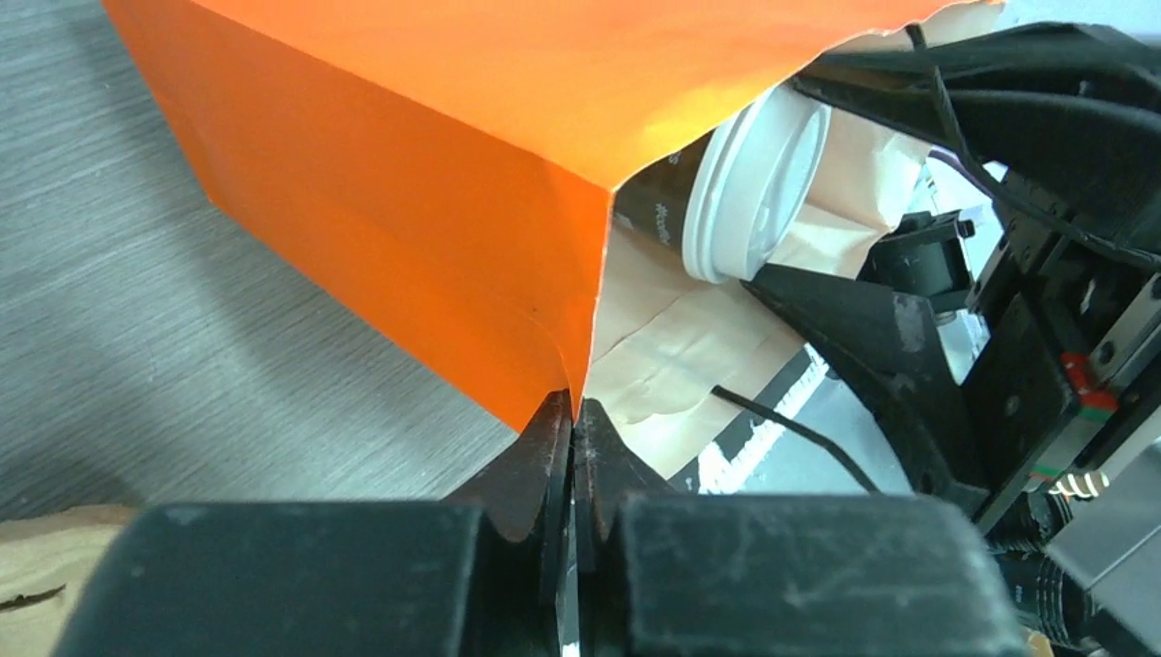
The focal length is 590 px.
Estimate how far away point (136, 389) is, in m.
0.27
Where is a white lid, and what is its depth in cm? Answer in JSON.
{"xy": [763, 151], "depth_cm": 20.1}
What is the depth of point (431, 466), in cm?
34.7
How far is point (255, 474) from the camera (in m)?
0.29
